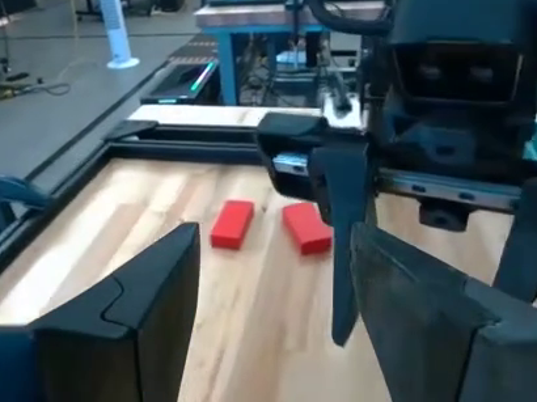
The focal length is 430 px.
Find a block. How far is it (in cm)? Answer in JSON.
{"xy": [231, 227], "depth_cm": 41.2}
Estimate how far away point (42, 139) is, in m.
2.657
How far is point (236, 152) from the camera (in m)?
0.539
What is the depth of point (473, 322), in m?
0.061
